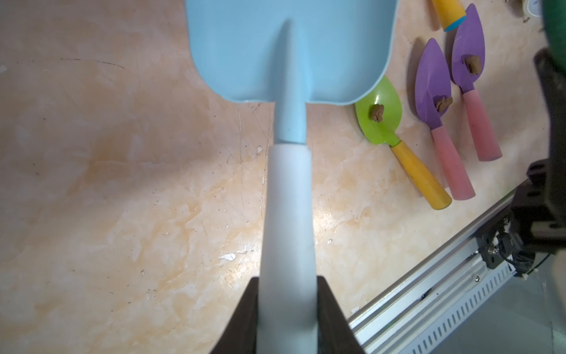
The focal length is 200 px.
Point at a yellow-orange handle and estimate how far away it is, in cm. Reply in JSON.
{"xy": [439, 199], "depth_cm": 26.5}
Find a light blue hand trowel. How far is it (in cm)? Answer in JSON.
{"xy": [293, 53], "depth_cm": 8.4}
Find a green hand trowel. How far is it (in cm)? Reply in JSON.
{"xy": [378, 130], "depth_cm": 26.9}
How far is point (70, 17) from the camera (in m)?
0.18
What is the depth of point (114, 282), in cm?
19.6
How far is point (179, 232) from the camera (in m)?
0.21
